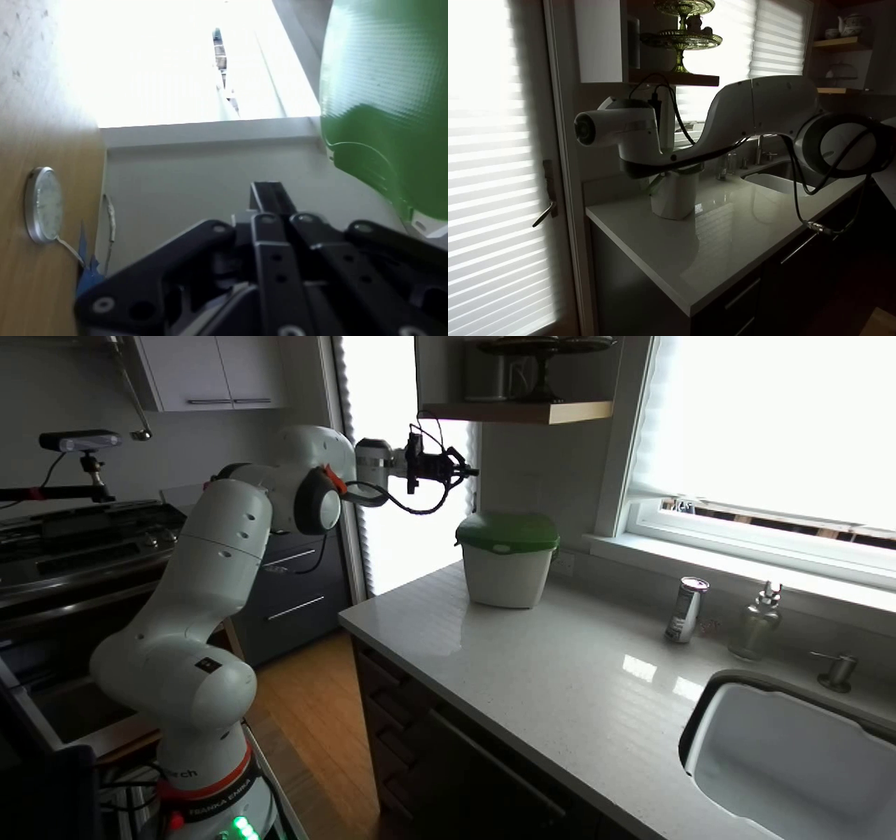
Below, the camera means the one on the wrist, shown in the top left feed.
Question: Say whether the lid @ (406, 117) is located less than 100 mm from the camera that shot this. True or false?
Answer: False.

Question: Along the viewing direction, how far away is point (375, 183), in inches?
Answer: Somewhere near 11.4 in.

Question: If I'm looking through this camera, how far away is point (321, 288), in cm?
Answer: That's 9.6 cm.

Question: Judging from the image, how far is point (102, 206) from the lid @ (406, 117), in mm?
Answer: Around 352 mm.

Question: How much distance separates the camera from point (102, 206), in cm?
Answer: 43.6 cm, roughly.

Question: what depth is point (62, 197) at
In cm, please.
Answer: Close to 26.4 cm.

